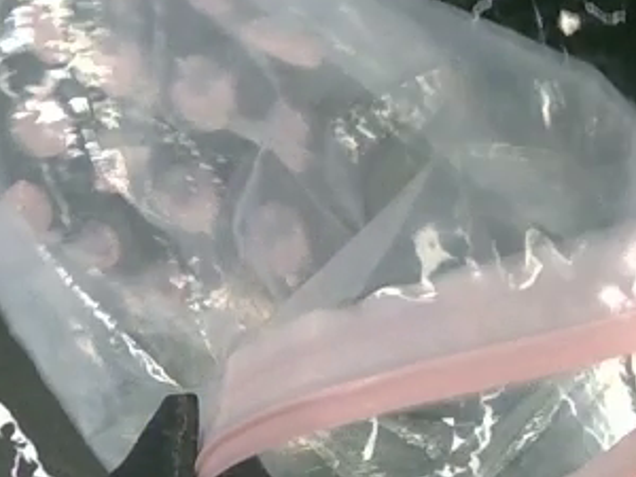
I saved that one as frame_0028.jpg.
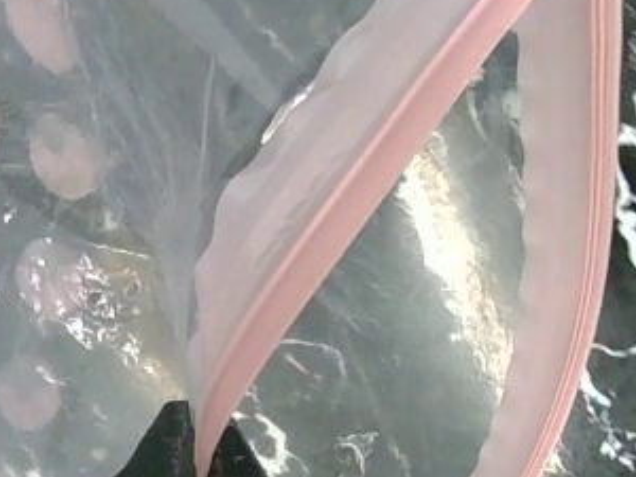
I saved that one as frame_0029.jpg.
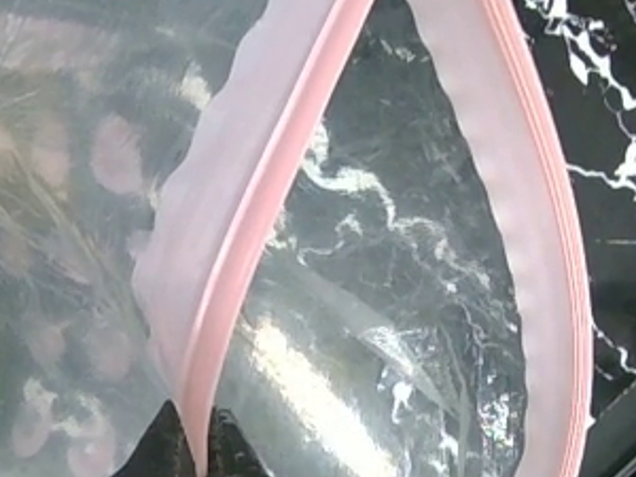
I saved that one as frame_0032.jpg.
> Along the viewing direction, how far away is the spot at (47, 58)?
39.1 cm
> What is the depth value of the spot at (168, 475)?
10.2 cm
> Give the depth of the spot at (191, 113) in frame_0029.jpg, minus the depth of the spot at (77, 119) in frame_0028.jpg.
-4.6 cm
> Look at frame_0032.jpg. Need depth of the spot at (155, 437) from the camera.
11.9 cm
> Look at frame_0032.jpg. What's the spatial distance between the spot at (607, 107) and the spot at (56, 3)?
27.5 cm
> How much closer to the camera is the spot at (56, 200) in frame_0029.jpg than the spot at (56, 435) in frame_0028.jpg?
6.1 cm
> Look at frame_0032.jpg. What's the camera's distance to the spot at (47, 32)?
39.0 cm
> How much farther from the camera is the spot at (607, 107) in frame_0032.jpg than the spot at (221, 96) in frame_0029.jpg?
14.1 cm
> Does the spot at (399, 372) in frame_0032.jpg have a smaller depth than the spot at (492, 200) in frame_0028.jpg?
no
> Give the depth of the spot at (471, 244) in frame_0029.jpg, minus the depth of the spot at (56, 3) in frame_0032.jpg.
-7.3 cm
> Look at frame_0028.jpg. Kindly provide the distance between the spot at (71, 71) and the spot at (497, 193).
17.9 cm
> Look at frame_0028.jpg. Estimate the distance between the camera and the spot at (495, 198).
32.1 cm
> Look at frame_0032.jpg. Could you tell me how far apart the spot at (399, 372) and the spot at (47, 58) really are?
23.0 cm
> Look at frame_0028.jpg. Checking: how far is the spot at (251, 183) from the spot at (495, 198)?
9.4 cm
